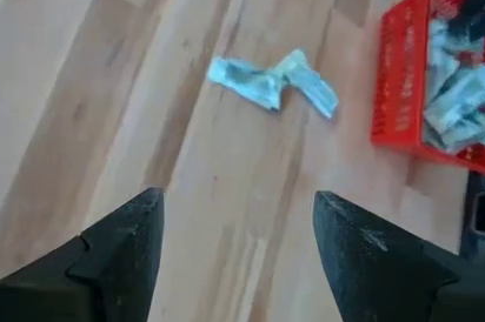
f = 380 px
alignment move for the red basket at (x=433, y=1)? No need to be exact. Right: 0.19 m and up: 0.06 m.
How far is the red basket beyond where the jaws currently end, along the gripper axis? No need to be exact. 0.26 m.
